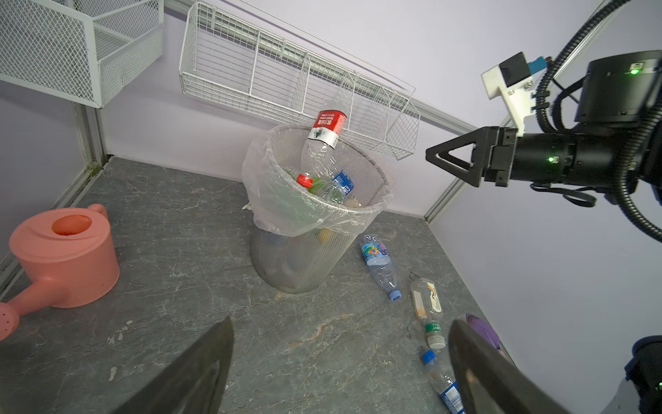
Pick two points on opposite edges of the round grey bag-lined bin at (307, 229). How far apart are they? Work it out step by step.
True size ≈ 24.5 cm
Opposite edges: (245, 159), (349, 246)
Apparent size = √((349 − 245)² + (246 − 159)²) = 136 px
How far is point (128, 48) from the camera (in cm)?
34.4
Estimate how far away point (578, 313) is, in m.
0.606
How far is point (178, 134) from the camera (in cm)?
62.8
